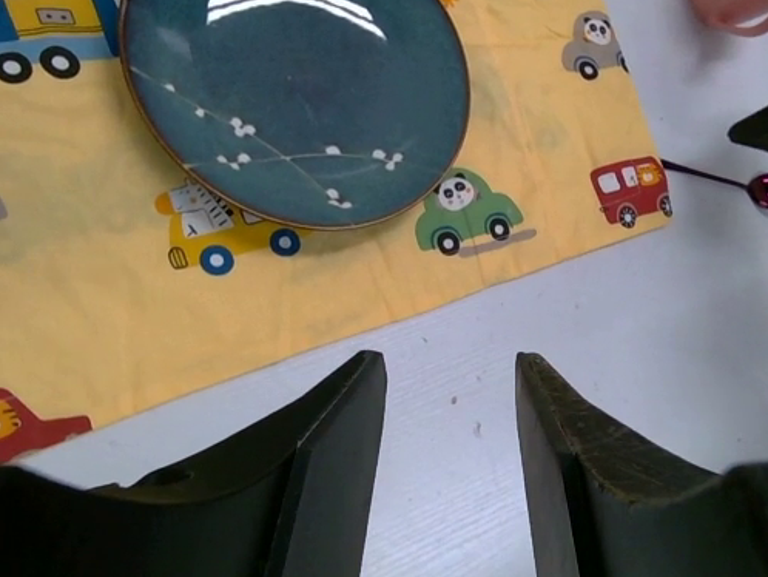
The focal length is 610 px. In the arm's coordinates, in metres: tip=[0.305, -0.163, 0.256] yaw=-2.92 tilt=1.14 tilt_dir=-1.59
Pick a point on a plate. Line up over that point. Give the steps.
Plate: pixel (296, 88)
Spot straight below the gripper: (279, 393)
Error right in the picture ≈ -0.001 m
Error up in the picture ≈ 0.192 m
Picture right, in the arm's axes = (cos(yaw), sin(yaw)) = (cos(-2.92), sin(-2.92)) = (-0.976, -0.220)
Picture up, in the arm's axes = (-sin(yaw), cos(yaw)) = (0.220, -0.976)
Move = error right × picture right + error up × picture up = -0.001 × (-0.976, -0.220) + 0.192 × (0.220, -0.976) = (0.043, -0.187) m
Target = tip + move = (0.305, -0.163) + (0.043, -0.187) = (0.348, -0.350) m
Distance to move = √(0.043² + (-0.187)²) = 0.192 m
Lined up to begin with (within 0.02 m)? 0.192 ≥ 0.02, so no
